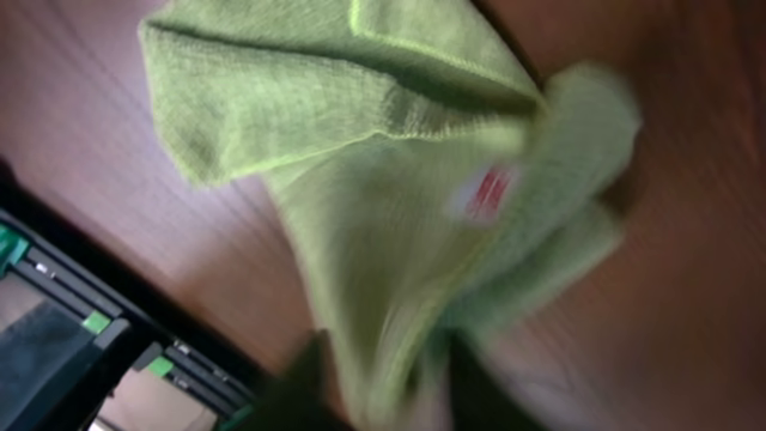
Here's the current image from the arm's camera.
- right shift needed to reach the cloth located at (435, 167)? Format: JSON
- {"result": true}
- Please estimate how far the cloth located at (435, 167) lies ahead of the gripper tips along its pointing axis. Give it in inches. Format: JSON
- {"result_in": 6.1}
